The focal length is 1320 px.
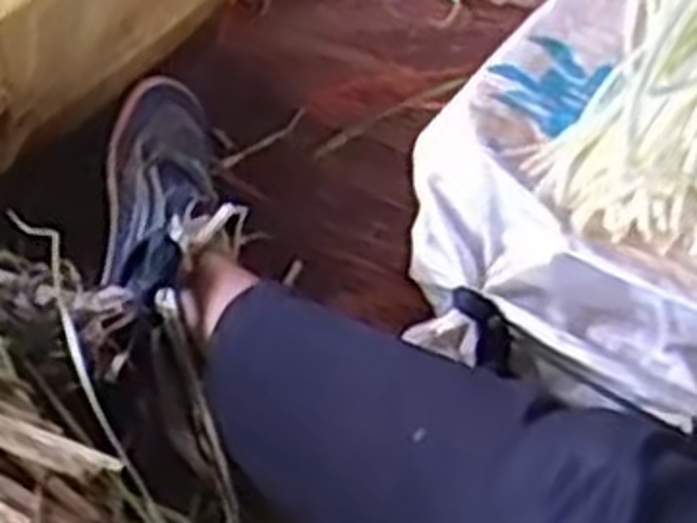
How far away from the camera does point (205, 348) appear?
839 mm

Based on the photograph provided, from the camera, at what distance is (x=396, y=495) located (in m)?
0.667

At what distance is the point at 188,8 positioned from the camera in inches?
42.80

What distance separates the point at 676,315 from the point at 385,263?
256 mm

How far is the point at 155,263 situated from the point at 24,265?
0.293 feet

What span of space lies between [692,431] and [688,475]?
28.8cm

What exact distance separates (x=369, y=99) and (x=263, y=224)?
19.3 cm

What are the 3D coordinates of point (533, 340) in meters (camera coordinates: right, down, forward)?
(0.116, 0.049, 0.890)

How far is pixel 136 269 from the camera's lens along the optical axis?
0.839 meters

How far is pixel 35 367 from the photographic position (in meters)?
0.788

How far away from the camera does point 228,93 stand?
1.137 metres

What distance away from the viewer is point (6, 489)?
523mm

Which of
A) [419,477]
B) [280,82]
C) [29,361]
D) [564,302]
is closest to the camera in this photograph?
[419,477]

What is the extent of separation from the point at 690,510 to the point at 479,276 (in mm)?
353

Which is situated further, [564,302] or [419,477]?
[564,302]

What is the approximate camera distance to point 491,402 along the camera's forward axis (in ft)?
2.203

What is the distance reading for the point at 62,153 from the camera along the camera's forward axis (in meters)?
1.098

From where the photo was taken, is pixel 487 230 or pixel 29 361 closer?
pixel 29 361

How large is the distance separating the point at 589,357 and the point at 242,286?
0.223m

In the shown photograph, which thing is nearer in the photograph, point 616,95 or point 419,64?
point 616,95

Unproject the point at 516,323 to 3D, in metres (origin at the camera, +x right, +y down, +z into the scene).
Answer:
(0.106, 0.039, 0.898)

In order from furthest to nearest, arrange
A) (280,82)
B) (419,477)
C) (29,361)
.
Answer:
(280,82) > (29,361) > (419,477)

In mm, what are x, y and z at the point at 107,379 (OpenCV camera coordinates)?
(-147, 72, 799)
